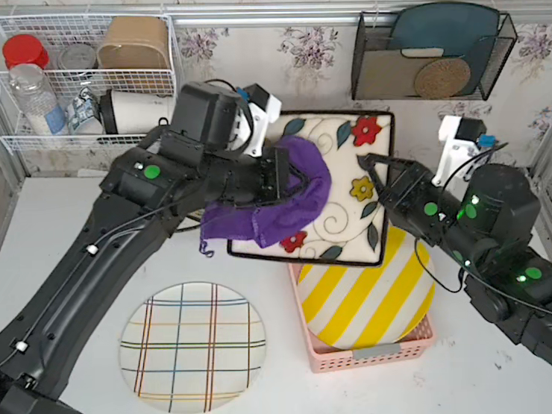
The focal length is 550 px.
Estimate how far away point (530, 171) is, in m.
1.26
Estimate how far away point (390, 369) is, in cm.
92.5
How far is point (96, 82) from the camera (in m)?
0.95
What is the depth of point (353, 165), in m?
0.72
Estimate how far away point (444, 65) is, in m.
0.97
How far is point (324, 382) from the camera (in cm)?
91.3
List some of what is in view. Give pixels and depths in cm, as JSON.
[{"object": "round cork coaster", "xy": [438, 77], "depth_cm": 98.7}, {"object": "clear plastic bottle", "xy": [26, 80], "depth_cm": 86.8}, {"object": "teal plate in organizer", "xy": [468, 32], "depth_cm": 97.3}]
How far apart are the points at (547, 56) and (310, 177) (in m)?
0.66
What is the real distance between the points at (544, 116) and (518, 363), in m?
0.56
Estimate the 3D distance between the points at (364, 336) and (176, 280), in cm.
36.7
